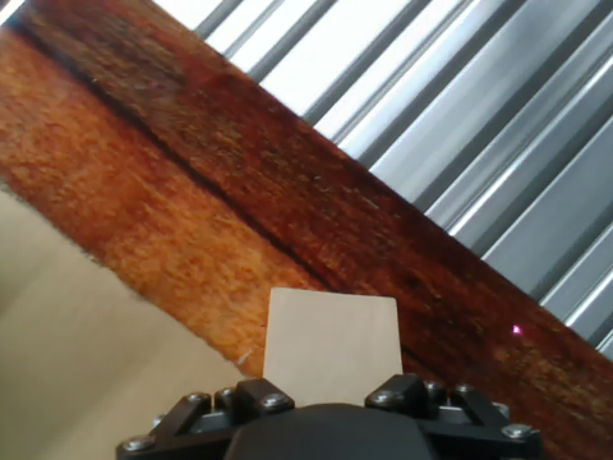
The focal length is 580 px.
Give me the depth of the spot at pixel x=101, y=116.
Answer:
Roughly 33.4 cm.
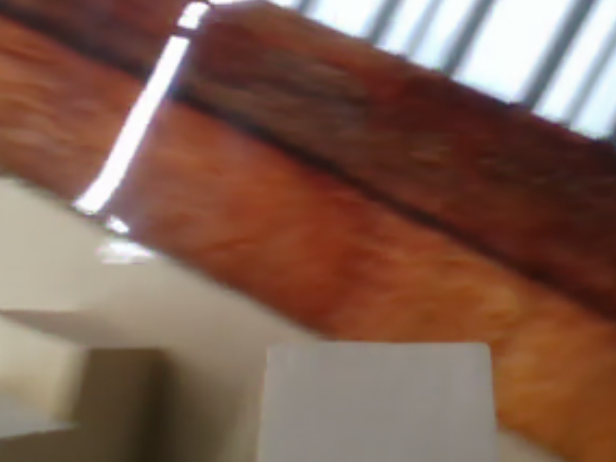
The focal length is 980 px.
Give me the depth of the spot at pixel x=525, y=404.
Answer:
Roughly 40.0 cm.
